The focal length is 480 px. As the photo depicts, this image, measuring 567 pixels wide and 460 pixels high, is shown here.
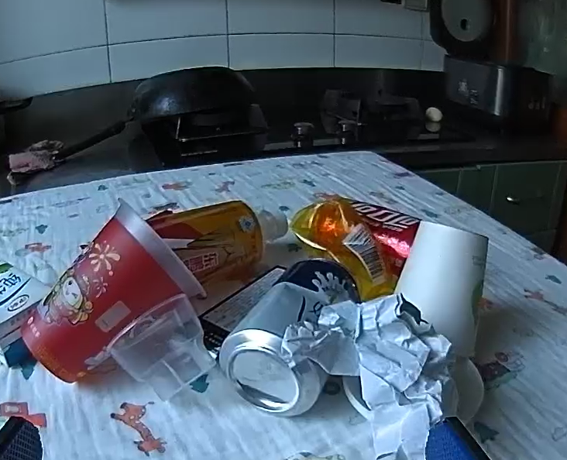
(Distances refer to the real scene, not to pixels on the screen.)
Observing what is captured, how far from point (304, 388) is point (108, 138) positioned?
857 mm

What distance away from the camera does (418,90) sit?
1515 mm

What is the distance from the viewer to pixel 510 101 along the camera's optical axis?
1156 mm

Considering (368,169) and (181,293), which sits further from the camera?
(368,169)

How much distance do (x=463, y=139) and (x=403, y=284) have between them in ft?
2.960

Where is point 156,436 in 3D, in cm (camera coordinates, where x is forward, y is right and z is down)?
(26.6, -7.7, 12.6)

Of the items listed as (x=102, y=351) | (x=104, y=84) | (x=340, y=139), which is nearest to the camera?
(x=102, y=351)

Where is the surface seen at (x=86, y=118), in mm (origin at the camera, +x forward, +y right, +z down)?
(1175, -514, -310)

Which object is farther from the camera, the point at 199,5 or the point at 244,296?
the point at 199,5

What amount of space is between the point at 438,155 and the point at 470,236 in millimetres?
747

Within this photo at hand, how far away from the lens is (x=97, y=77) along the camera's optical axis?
1.170 m

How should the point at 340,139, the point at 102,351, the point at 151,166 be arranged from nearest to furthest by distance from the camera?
the point at 102,351 < the point at 151,166 < the point at 340,139

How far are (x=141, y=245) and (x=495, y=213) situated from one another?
105.3cm

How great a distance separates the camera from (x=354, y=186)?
0.696 m

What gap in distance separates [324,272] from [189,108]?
2.492 ft

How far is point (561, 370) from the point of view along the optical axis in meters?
0.319

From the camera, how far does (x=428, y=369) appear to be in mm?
227

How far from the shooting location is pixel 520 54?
4.564 feet

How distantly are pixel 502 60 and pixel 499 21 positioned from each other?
0.437 ft

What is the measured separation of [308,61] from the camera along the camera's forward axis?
1373mm

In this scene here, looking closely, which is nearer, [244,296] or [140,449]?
[140,449]

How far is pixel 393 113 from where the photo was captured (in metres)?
1.195

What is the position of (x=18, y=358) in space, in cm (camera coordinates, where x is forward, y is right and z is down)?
(31.8, -20.4, 9.5)
